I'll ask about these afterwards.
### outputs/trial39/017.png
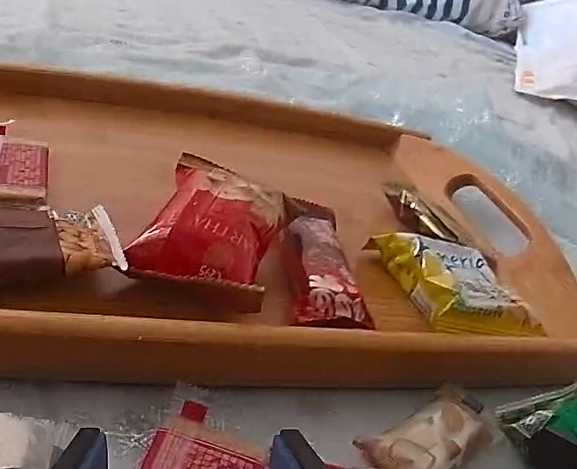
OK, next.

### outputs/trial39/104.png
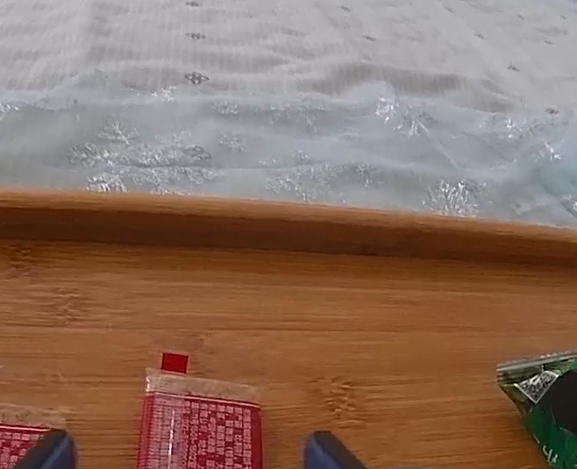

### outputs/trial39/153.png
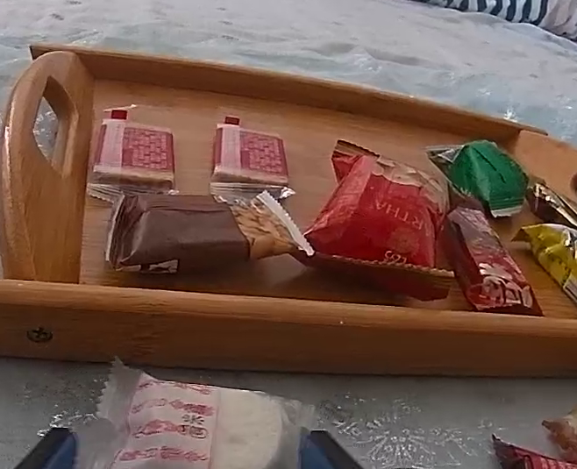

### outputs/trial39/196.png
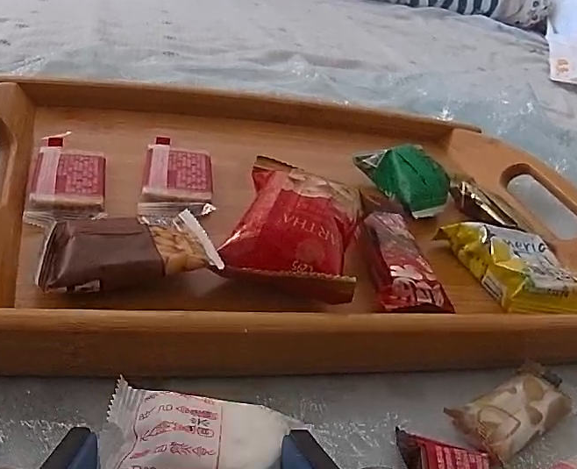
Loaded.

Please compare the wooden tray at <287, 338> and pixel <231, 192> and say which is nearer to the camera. the wooden tray at <287, 338>
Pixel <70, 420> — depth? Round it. 20 centimeters
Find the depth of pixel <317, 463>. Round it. 12 centimeters
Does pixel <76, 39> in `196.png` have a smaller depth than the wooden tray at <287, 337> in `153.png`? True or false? false
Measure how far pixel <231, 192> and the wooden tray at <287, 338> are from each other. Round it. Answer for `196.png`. 14 centimeters
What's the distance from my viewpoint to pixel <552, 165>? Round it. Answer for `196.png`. 51 centimeters
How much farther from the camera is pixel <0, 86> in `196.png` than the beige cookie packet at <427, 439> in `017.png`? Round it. 13 centimeters
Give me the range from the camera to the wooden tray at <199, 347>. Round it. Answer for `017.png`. 21 centimeters
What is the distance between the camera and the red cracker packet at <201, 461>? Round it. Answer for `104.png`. 17 centimeters
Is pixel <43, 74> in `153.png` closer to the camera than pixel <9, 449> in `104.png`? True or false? false
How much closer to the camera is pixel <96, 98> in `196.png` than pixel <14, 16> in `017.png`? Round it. 15 centimeters
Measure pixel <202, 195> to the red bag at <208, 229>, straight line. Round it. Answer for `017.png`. 2 centimeters
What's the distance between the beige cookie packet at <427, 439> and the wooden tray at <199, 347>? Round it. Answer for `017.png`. 9 centimeters
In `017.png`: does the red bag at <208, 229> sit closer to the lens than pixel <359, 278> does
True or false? true
